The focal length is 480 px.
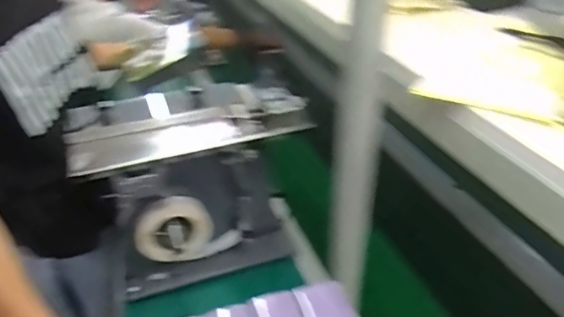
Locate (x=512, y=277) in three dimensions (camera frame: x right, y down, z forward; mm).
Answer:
(367, 190, 763)

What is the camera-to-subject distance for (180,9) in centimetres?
264.3

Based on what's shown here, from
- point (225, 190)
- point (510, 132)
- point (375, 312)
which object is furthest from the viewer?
point (225, 190)

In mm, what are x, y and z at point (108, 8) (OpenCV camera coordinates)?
(-557, -484, 1542)

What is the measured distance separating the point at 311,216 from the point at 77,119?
0.533 metres

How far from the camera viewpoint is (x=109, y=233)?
0.860 meters

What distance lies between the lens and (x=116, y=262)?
0.905 metres

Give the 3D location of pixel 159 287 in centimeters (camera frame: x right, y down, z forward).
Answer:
(-23.3, 24.6, 91.1)

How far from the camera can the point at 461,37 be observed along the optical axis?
1.913 ft

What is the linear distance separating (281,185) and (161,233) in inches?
11.79

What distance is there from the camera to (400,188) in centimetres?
76.9

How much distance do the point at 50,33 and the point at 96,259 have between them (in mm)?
424

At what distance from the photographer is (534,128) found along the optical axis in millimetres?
443

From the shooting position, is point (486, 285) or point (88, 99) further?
point (88, 99)

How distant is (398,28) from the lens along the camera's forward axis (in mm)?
580

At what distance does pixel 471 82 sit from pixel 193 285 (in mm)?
638

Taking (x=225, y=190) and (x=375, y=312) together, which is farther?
(x=225, y=190)

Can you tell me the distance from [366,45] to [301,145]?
1.515ft

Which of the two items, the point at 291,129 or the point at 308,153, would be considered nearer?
the point at 291,129

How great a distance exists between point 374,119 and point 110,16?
46.73 inches

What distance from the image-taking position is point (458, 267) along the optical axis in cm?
77.0

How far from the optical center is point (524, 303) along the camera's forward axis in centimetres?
74.3

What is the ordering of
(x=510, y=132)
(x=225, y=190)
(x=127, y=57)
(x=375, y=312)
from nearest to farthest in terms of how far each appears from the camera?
(x=510, y=132)
(x=375, y=312)
(x=225, y=190)
(x=127, y=57)
